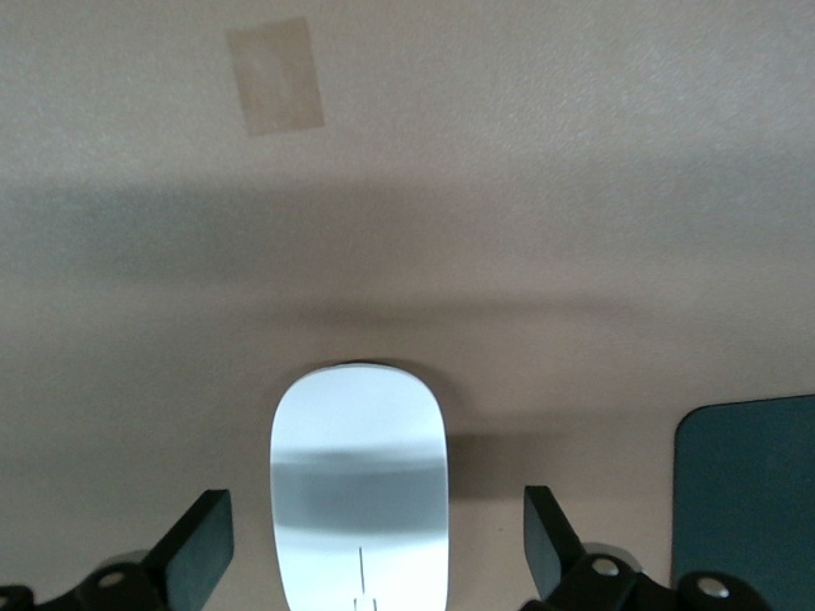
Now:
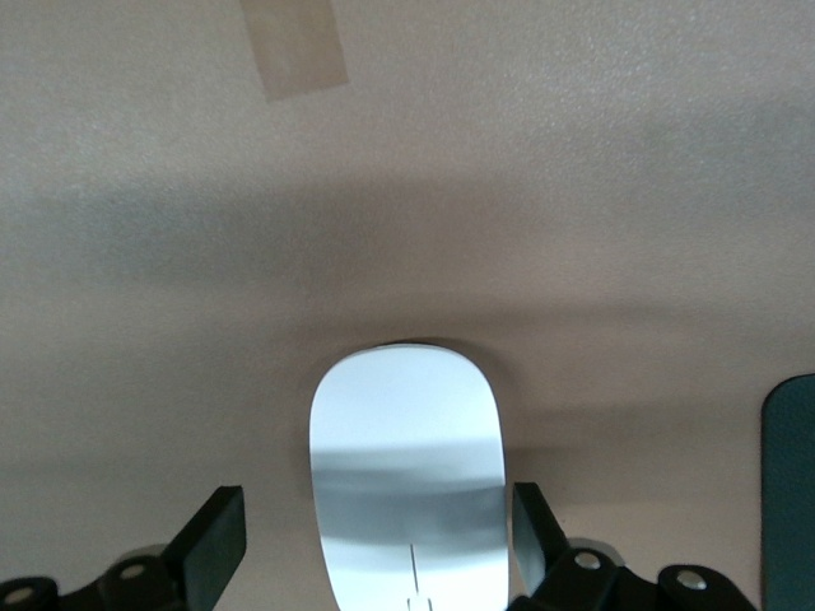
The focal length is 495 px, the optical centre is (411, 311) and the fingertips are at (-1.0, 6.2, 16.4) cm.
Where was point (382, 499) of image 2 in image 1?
[336, 499]
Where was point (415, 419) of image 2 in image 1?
[369, 429]
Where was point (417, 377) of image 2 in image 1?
[372, 392]
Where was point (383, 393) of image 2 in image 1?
[341, 407]
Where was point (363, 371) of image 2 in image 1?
[323, 386]
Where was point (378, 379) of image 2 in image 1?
[337, 394]
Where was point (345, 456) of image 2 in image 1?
[304, 458]
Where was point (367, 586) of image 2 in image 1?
[316, 580]
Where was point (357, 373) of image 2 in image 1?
[317, 388]
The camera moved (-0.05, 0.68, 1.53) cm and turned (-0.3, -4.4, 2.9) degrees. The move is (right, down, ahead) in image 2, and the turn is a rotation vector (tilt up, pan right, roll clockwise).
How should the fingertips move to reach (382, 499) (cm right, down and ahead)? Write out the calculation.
In image 1: (336, 499)
Lens distortion: small
Corrected for the turn = (336, 499) rotated by (0.3, 4.4, -2.9) degrees = (384, 497)
Disparity in x = 384 - 382 = 2 px, too small to triangulate
Estimated depth ≈ 15.3 cm
Right of the camera = (x - centre x) * depth / focal length = (382 - 411) * 15.3 / 495 = -0.9 cm
Down from the camera = (y - centre y) * depth / focal length = (499 - 311) * 15.3 / 495 = 5.8 cm
From the fingertips = (right, down, depth) - fingertips = (-0.9, 5.8, 15.3) - (-1.0, 6.2, 16.4) = (0.1, -0.4, -1.1) cm
Is that point where the fingertips would close? yes
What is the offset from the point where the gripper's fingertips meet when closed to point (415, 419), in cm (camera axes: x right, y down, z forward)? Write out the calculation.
In image 1: (369, 429)
Lens distortion: small
Corrected for the turn = (369, 429) rotated by (0.3, 4.4, -2.9) degrees = (413, 427)
Disparity in y = 427 - 419 = 8 px, too small to triangulate
Estimated depth ≈ 15.0 cm
Right of the camera = (x - centre x) * depth / focal length = (415 - 411) * 15.0 / 495 = 0.1 cm
Down from the camera = (y - centre y) * depth / focal length = (419 - 311) * 15.0 / 495 = 3.3 cm
From the fingertips = (right, down, depth) - fingertips = (0.1, 3.3, 15.0) - (-1.0, 6.2, 16.4) = (1.1, -2.9, -1.4) cm
Is that point where the fingertips would close? no
